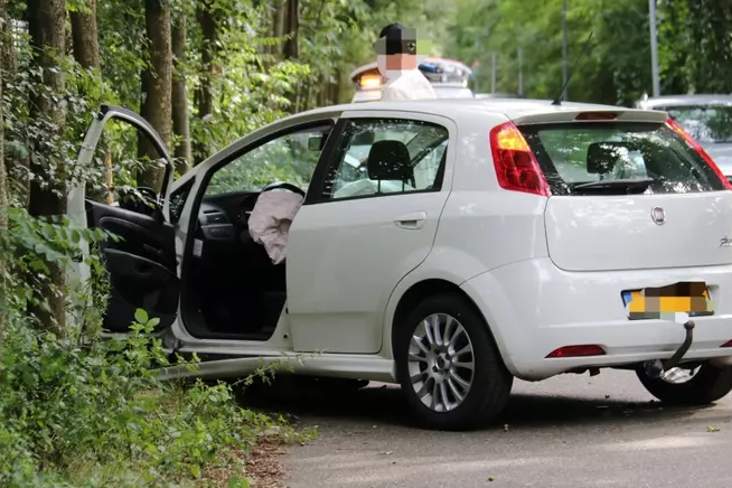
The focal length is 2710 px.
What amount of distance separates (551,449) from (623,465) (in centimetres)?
93

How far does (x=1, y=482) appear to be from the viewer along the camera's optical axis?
923 centimetres

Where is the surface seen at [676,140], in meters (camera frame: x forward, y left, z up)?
(14.88, -1.70, 0.57)

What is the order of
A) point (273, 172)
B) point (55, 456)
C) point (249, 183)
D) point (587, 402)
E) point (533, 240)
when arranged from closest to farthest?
point (55, 456)
point (533, 240)
point (587, 402)
point (249, 183)
point (273, 172)

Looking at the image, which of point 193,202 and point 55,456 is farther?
point 193,202

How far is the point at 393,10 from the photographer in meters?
60.9

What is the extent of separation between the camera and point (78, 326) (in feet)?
47.9

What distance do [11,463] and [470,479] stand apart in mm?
2671

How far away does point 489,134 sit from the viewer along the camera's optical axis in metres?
14.0

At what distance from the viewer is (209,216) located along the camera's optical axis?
17.2 m

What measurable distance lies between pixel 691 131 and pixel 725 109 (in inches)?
51.0

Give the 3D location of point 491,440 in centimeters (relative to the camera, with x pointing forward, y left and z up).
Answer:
(1361, -63, -99)

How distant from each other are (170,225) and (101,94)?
1.81 m

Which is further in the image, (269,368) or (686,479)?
(269,368)

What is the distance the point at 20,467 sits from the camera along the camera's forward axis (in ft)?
31.5

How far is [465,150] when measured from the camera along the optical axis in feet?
46.3

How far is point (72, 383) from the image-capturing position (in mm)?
11852

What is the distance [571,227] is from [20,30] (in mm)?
5510

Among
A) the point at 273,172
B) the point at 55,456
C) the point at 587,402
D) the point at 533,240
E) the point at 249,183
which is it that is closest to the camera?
the point at 55,456

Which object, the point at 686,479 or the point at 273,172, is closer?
the point at 686,479

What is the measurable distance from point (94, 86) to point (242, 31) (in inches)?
622

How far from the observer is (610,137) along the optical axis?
570 inches

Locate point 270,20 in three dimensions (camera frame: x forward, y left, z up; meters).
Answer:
(43.56, 1.54, 3.59)
